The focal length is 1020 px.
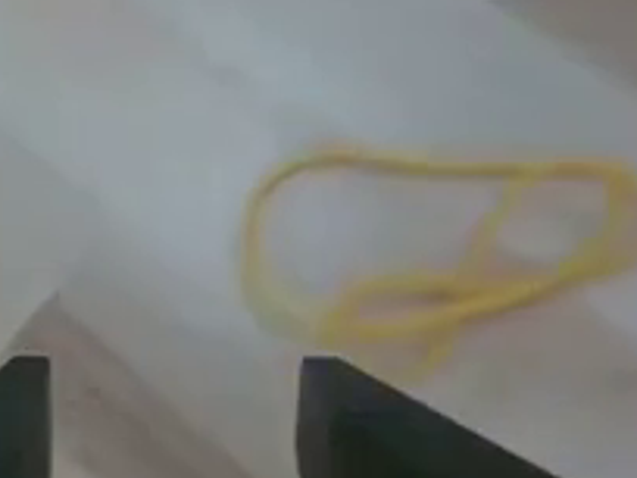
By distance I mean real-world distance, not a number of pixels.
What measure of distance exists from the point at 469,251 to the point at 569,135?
0.108 feet

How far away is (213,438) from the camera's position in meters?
0.203

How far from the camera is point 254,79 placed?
222mm

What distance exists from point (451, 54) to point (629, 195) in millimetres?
46

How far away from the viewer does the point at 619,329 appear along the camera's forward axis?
21.8cm

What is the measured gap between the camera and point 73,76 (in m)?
0.218

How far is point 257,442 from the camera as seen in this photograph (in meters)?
0.204

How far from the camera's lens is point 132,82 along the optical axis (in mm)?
219

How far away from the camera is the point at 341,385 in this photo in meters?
0.101

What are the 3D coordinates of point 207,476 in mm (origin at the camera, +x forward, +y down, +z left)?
(201, 47, 22)

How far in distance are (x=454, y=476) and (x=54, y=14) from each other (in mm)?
170

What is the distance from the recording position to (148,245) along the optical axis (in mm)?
211

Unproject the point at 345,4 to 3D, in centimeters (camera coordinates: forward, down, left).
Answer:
(22.9, -5.1, -0.5)

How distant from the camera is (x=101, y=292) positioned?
20.7cm

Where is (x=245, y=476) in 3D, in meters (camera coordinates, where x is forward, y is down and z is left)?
(0.202, 0.047, 0.015)
